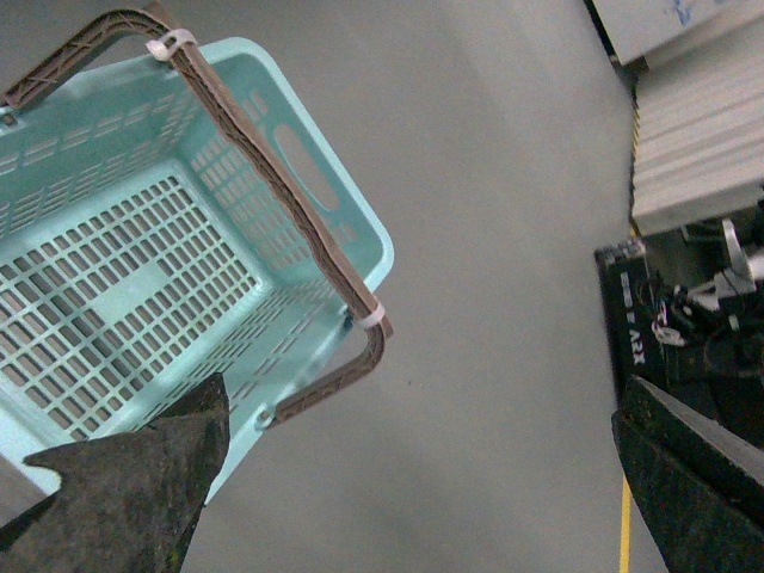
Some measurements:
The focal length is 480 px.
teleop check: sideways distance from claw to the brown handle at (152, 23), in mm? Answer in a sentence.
The lateral move that lines the hand up with the brown handle at (152, 23) is 137mm to the left.
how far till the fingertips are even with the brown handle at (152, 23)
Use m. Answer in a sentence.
Ignoring sideways offset, the brown handle at (152, 23) is ahead of the fingertips along the gripper's axis by 0.228m.
